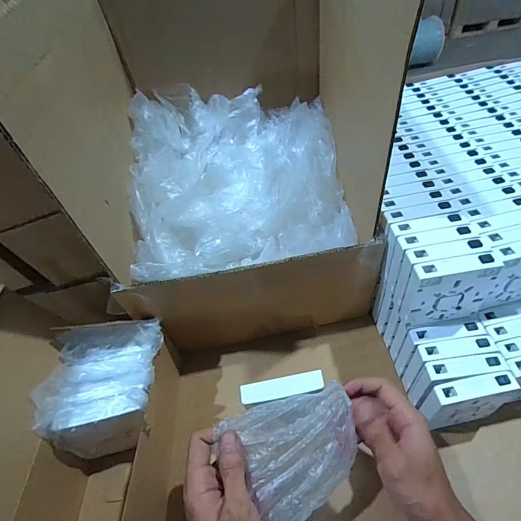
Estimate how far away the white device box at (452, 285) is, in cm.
36.2
